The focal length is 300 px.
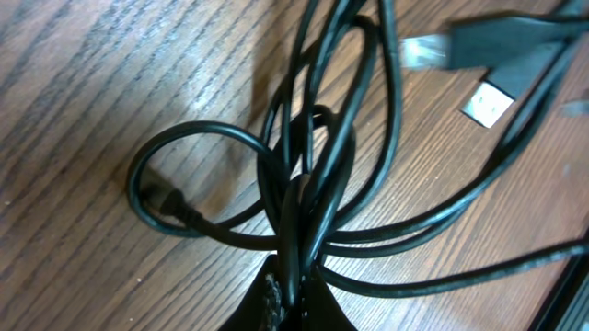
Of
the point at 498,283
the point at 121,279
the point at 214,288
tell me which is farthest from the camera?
the point at 498,283

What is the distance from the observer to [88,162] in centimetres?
12.0

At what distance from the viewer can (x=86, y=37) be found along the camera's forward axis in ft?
0.372

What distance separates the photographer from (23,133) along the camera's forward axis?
11.0cm

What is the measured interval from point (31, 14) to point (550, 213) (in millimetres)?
417

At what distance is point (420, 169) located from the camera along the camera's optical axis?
0.206 meters

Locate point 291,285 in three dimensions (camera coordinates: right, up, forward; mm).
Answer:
(-1, -29, 74)

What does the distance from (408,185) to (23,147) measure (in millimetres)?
202

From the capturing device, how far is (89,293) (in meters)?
0.128

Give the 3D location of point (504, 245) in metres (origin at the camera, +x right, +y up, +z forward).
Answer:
(0.193, -0.072, 0.272)

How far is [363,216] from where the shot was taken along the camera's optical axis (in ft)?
0.624

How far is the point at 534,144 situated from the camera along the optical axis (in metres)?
0.266

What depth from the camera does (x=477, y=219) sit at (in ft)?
0.806

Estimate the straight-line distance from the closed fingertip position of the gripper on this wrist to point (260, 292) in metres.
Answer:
0.029

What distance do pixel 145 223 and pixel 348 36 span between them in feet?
0.459

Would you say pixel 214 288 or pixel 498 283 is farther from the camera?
pixel 498 283

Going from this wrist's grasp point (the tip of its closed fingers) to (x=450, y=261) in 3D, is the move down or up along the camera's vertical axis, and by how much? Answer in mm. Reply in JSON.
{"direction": "down", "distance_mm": 43}

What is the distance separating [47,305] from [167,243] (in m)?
0.051

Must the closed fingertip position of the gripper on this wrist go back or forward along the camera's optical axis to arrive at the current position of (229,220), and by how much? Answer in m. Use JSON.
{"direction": "forward", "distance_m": 0.053}

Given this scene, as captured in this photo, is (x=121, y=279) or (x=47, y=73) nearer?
(x=47, y=73)

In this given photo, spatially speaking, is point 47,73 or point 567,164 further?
point 567,164

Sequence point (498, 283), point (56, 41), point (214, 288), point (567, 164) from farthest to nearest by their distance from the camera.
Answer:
point (567, 164) > point (498, 283) > point (214, 288) > point (56, 41)

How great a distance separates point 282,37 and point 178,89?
0.057 meters

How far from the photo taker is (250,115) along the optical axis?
14.7cm

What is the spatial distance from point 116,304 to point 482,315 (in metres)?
0.302

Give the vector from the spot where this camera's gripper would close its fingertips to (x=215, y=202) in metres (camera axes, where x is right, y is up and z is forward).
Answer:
(-0.038, 0.016, 0.051)

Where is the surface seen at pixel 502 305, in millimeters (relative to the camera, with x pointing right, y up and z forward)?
(202, -136, 288)
